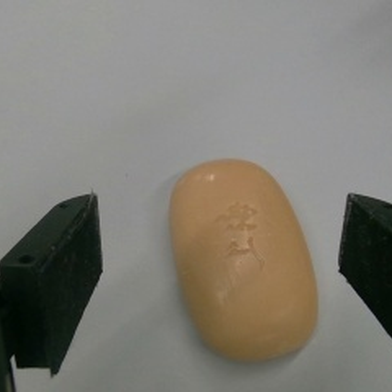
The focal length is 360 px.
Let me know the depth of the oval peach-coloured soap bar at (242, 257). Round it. Approximately 14 centimeters.
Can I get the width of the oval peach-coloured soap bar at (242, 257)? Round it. Approximately 6 centimeters.
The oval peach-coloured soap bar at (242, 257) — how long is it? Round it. Approximately 9 centimeters.
